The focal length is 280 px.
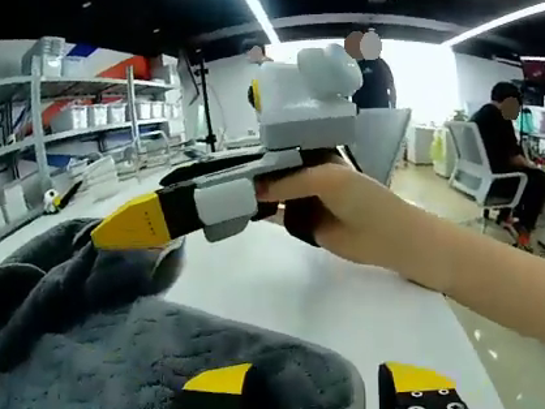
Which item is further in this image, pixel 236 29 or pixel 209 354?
pixel 236 29

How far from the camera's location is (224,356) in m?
0.137

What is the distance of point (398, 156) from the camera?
62.8cm

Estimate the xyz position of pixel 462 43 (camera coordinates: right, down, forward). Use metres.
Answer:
(4.008, -3.926, 4.383)

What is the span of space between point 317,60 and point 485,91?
272.92 inches

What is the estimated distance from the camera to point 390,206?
176 millimetres

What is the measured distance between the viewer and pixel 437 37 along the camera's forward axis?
436.2 cm

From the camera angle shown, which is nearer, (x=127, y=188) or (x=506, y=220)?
(x=127, y=188)

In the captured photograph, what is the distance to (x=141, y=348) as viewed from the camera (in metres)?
0.147

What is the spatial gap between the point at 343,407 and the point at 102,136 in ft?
13.272

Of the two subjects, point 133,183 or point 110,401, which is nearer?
point 110,401

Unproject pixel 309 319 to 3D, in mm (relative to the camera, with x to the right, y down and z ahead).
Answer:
(23, 75, 169)

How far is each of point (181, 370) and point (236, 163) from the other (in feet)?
0.535

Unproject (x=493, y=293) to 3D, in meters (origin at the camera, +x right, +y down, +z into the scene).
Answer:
(0.163, 0.062, 0.149)

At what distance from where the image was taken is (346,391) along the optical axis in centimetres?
10.6

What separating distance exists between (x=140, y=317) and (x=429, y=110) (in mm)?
6300

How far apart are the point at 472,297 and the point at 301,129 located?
6.94 inches

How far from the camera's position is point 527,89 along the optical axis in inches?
71.47

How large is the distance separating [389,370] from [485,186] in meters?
1.752

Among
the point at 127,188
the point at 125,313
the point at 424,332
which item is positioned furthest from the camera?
the point at 127,188

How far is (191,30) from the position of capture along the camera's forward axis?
4344 millimetres

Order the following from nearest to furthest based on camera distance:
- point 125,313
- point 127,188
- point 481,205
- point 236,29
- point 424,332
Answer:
point 424,332
point 125,313
point 127,188
point 481,205
point 236,29

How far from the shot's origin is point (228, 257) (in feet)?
0.896
